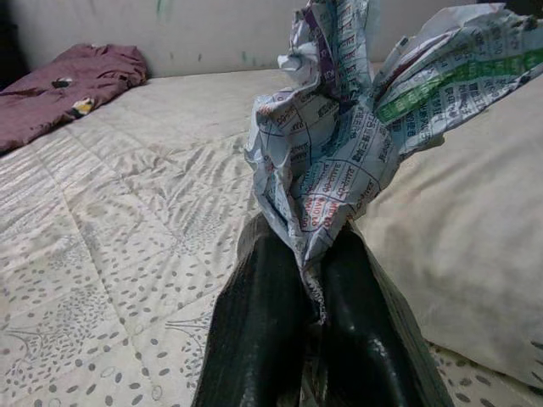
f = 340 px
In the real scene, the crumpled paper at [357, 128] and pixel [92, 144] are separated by 853 millimeters, point to point.
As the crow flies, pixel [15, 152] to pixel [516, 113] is 981 millimeters.
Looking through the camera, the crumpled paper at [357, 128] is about 77 millimeters away.
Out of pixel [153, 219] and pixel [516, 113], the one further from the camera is pixel [153, 219].
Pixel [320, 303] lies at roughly 62 millimeters from the camera.
